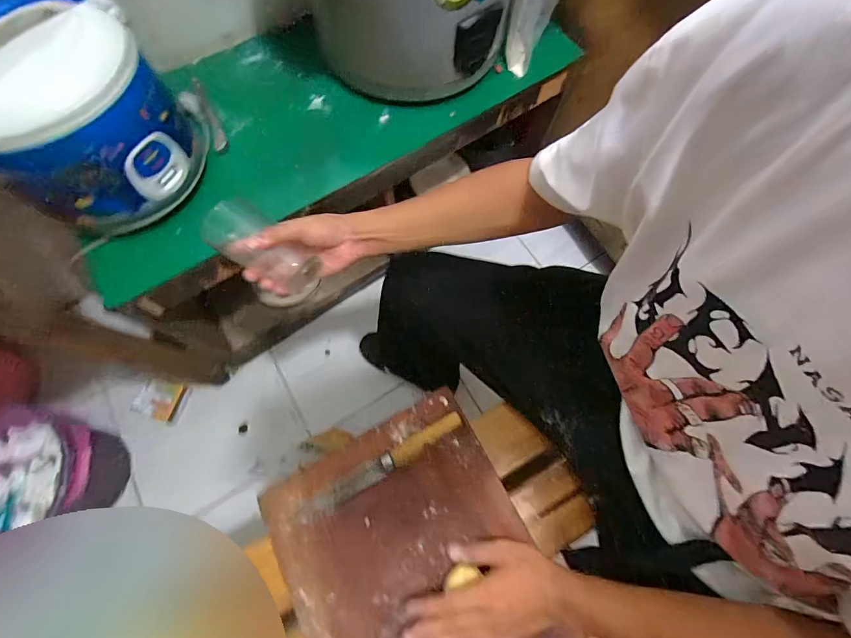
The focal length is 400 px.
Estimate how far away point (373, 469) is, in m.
0.505
